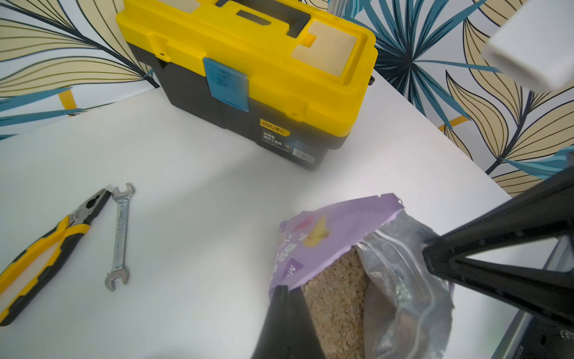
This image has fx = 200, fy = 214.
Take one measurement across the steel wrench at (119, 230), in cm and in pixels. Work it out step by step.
Real size: about 12.4 cm
Opposite edges: (116, 278), (123, 191)
Size in pixels = sqrt((123 - 116)^2 + (278 - 191)^2) = 87 px
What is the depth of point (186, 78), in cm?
30.9
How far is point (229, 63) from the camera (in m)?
0.262
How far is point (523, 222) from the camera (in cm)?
9.2
